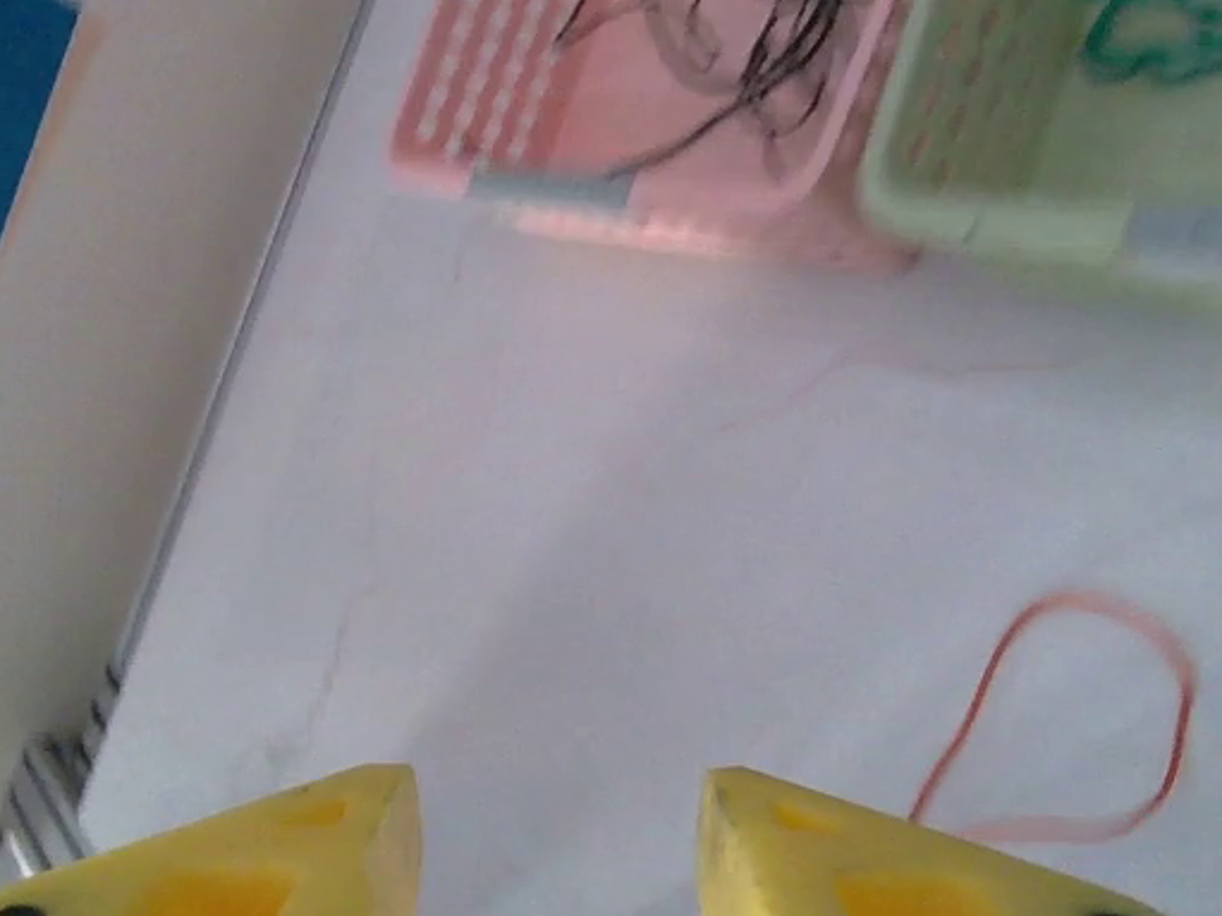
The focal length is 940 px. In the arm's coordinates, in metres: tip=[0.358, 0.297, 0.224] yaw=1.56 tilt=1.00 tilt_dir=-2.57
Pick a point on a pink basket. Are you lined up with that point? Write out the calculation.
Pink basket: pixel (520, 120)
Going straight down, the gripper lands at: (1073, 790)
Error right in the image ≈ -0.176 m
Error up in the image ≈ 0.283 m
Image right, in the arm's axes = (cos(yaw), sin(yaw)) = (cos(1.56), sin(1.56)) = (0.011, 1.000)
Image up, in the arm's axes = (-sin(yaw), cos(yaw)) = (-1.000, 0.011)
Move = error right × image right + error up × image up = -0.176 × (0.011, 1.000) + 0.283 × (-1.000, 0.011) = (-0.285, -0.173) m
Target = tip + move = (0.358, 0.297) + (-0.285, -0.173) = (0.073, 0.124) m
Distance to move = √((-0.285)² + (-0.173)²) = 0.333 m
Lined up (within 0.02 m)? 0.333 ≥ 0.02, so no
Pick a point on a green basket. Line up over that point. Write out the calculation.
Green basket: pixel (1015, 161)
Going straight down, the gripper lands at: (1073, 790)
Error right in the image ≈ 0.015 m (measured in the arm's xy plane; from this camera angle, the point appears left of the landing spot)
Error up in the image ≈ 0.179 m
Image right, in the arm's axes = (cos(yaw), sin(yaw)) = (cos(1.56), sin(1.56)) = (0.011, 1.000)
Image up, in the arm's axes = (-sin(yaw), cos(yaw)) = (-1.000, 0.011)
Move = error right × image right + error up × image up = 0.015 × (0.011, 1.000) + 0.179 × (-1.000, 0.011) = (-0.179, 0.017) m
Target = tip + move = (0.358, 0.297) + (-0.179, 0.017) = (0.179, 0.314) m
Distance to move = √((-0.179)² + 0.017²) = 0.180 m
Already lined up (within 0.02 m)? 0.180 ≥ 0.02, so no
